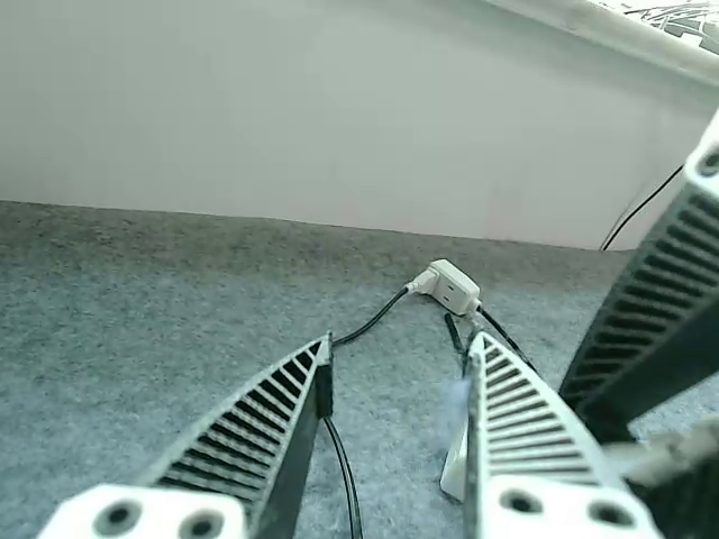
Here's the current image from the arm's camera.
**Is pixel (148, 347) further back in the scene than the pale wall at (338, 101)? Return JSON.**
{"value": false}

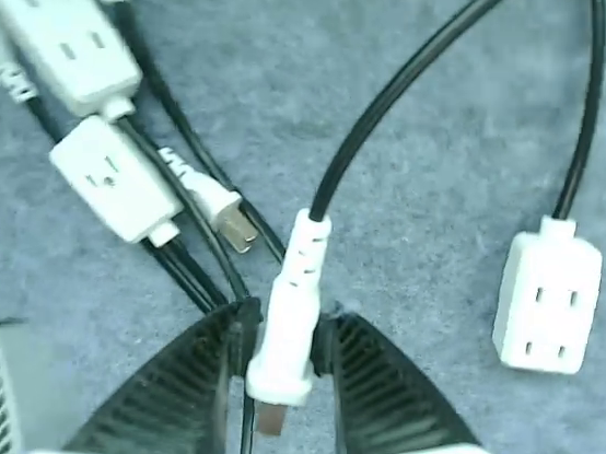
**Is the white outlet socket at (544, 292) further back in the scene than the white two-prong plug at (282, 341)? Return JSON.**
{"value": true}

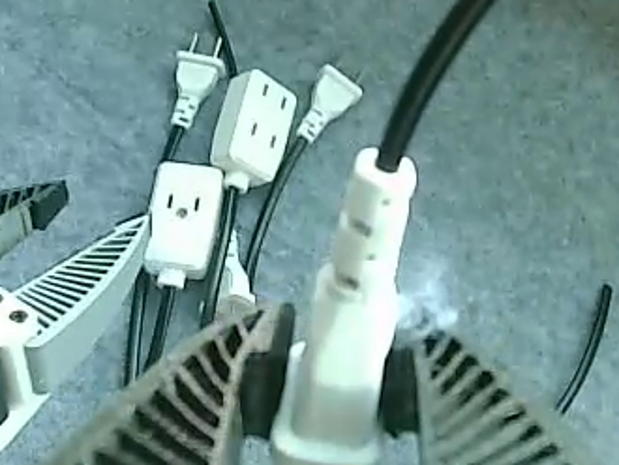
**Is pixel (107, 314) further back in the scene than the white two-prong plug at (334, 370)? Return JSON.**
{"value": true}

